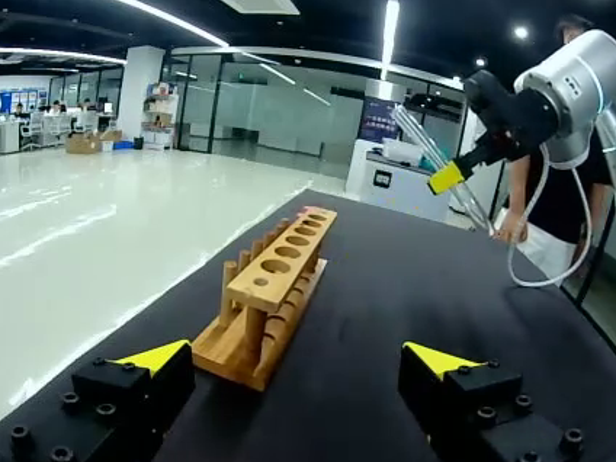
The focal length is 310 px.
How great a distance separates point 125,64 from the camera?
520.4cm

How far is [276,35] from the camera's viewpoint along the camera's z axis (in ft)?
15.808

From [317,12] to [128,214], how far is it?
3740 millimetres

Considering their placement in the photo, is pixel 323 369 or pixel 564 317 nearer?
pixel 323 369

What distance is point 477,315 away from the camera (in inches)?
14.59

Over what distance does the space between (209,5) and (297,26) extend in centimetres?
150.8

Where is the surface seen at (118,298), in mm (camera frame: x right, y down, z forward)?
(-1092, 385, 1489)

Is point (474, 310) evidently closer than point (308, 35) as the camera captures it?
Yes

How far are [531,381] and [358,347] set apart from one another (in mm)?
206

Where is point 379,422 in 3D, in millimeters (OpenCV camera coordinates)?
(54, 144, 194)

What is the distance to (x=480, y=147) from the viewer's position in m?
0.307

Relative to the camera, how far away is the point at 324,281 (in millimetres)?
410

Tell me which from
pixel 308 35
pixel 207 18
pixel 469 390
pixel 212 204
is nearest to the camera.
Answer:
pixel 469 390

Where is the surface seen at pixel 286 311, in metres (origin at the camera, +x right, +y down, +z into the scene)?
(-0.021, 0.080, 0.297)

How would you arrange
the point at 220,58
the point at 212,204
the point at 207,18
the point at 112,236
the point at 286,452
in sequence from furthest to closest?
1. the point at 220,58
2. the point at 207,18
3. the point at 212,204
4. the point at 112,236
5. the point at 286,452

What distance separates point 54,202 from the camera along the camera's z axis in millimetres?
2529

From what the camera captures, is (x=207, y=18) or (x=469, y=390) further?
(x=207, y=18)

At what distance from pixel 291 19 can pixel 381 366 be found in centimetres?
517.7

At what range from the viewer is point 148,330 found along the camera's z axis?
0.804 feet

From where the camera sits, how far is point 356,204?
3.087 ft

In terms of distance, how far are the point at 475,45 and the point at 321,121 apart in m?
3.276

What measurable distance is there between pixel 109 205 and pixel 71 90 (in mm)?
5449

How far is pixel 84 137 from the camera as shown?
474.9 centimetres
